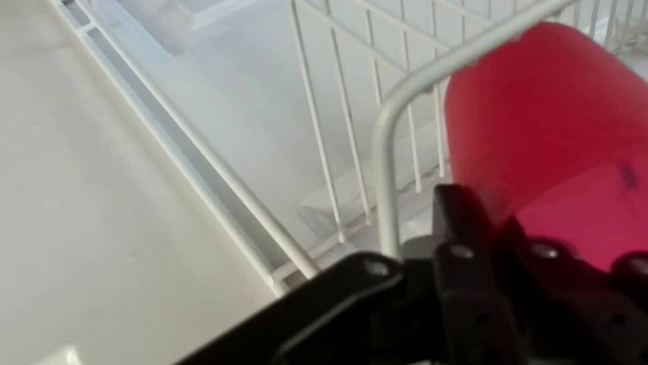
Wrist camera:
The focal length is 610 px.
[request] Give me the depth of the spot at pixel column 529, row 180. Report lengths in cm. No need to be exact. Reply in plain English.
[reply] Roughly 14 cm.
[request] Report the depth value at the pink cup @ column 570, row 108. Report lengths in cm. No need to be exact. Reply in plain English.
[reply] 15 cm, roughly.
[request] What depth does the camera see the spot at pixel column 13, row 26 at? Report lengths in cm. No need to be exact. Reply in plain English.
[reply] Estimated at 45 cm.
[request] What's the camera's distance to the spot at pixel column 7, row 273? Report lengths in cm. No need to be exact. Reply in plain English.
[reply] The spot at pixel column 7, row 273 sits about 28 cm away.
